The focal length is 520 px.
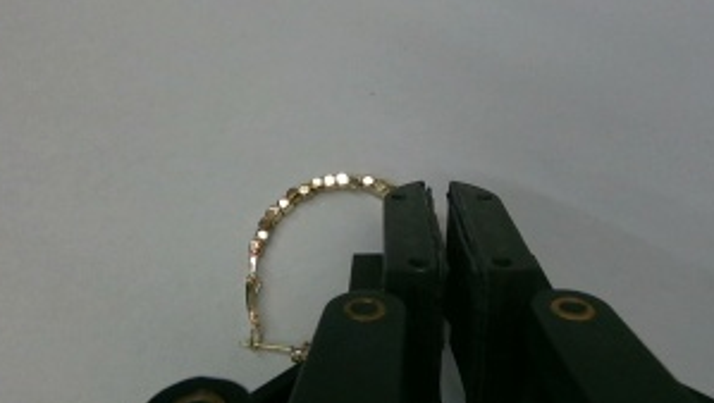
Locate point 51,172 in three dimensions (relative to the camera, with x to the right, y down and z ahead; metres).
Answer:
(-0.076, -0.007, 0.135)

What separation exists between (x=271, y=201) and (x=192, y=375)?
4.1cm

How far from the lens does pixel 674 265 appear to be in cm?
10.5

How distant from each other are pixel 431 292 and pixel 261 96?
80mm

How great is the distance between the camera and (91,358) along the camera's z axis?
4.55 inches

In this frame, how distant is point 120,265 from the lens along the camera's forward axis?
0.403ft

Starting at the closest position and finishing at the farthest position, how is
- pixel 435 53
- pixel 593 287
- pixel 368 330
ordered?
pixel 368 330 < pixel 593 287 < pixel 435 53

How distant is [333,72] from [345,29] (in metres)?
0.01

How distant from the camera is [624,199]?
0.367 ft

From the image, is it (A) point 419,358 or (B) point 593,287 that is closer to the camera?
(A) point 419,358

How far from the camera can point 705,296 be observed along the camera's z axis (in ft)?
0.33

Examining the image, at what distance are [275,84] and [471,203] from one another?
7.0 cm

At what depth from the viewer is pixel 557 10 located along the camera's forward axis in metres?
0.13

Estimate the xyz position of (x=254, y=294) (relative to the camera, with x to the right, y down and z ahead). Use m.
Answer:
(-0.022, 0.020, 0.115)

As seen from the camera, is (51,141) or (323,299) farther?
(51,141)

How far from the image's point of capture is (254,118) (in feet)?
0.44

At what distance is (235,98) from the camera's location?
13.6 centimetres
